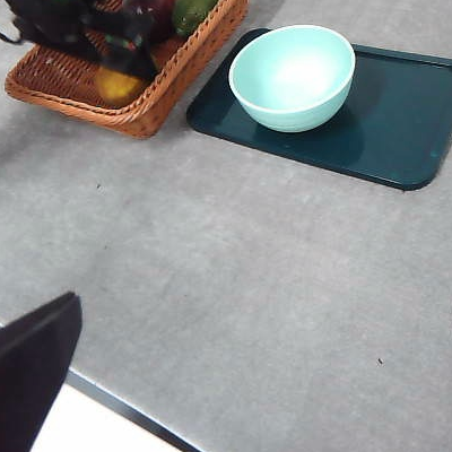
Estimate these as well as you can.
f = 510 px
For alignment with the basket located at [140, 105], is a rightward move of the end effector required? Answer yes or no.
No.
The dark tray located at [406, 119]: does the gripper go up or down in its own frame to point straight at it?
down
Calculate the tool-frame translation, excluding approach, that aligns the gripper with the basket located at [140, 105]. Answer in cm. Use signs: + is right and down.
-12.1, 3.3
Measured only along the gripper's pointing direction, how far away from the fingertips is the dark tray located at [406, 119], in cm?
37.1
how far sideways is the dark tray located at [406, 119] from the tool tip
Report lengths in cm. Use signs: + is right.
13.2
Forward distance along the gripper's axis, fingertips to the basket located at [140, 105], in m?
0.376
